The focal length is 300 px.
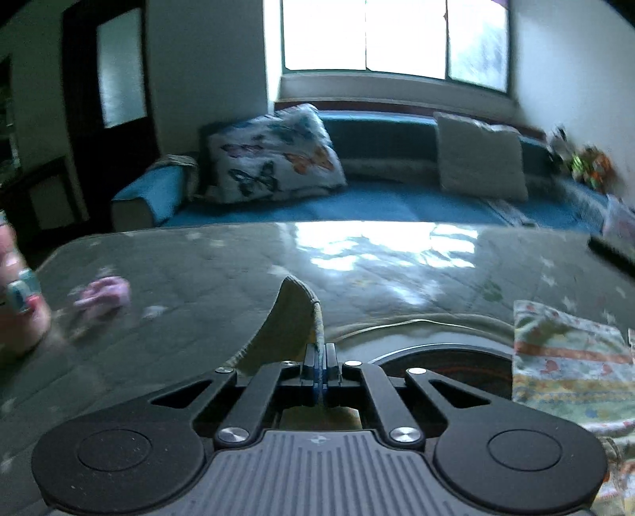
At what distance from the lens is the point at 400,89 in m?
1.921

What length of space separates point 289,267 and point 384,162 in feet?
4.826

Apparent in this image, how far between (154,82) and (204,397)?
2.068 meters

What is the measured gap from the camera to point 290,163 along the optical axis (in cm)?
132.5

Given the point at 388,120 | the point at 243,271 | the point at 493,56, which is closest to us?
the point at 243,271

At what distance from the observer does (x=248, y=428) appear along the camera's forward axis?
6.3cm

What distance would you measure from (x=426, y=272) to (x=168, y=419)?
0.975 feet

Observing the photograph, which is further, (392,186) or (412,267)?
(392,186)

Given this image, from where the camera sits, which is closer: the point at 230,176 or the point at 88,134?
the point at 230,176

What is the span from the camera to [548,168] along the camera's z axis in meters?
1.448

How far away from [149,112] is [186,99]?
0.952 ft

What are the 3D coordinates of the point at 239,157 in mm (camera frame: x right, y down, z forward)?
(-385, -585, 1296)

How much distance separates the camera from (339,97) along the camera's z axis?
194.7cm

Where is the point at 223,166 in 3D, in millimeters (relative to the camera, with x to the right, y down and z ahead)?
(-463, -541, 1298)

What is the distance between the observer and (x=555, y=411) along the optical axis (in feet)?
0.512

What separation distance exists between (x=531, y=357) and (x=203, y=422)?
25.6 centimetres

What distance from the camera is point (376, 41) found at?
5.873ft

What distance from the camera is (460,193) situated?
148.7 cm

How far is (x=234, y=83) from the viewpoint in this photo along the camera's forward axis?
55.96 inches

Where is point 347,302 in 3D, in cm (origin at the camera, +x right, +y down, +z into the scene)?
(2.6, 2.1, 27.4)

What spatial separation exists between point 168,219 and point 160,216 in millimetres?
83

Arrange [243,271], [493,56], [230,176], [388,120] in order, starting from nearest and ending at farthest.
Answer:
[243,271] < [230,176] < [388,120] < [493,56]

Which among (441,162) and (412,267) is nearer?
(412,267)
